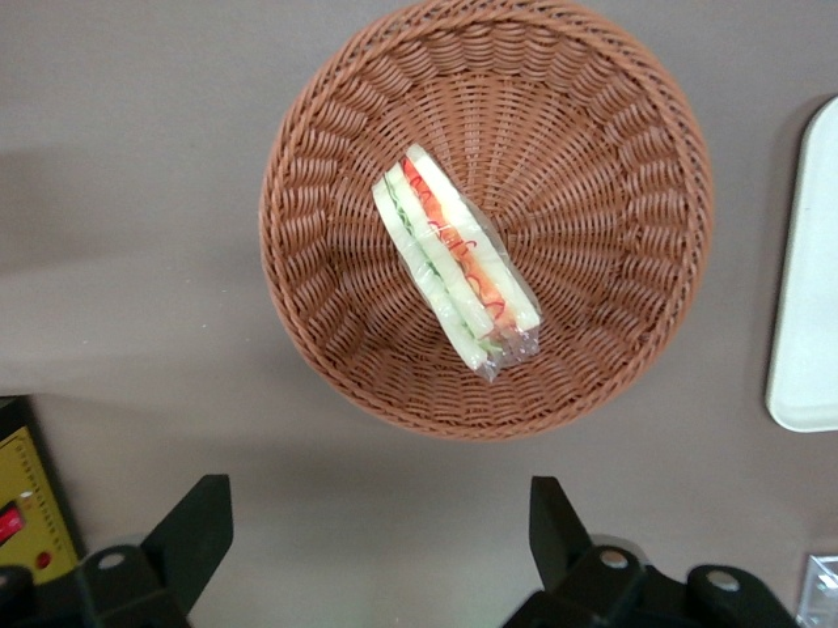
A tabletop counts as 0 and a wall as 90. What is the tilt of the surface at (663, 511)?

About 0°.

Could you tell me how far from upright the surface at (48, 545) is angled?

About 2°.

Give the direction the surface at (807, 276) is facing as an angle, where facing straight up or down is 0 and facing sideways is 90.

About 1°.

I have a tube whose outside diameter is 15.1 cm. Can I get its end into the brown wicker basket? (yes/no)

Yes.

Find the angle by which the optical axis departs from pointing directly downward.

About 19°.

